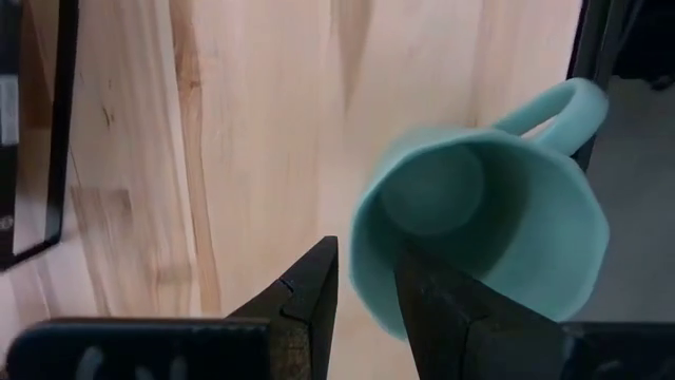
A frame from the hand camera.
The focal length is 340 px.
Query: Could you tell me how far to the left or right the teal-green mug is from the fingers? Reply in plain English.
Result: Laterally, the teal-green mug lies away from the gripper tips by 7.2 cm to the right.
Query: Tell me the distance from the viewpoint to the teal-green mug. Reply in plain English.
Result: The teal-green mug is at a depth of 20.0 cm.
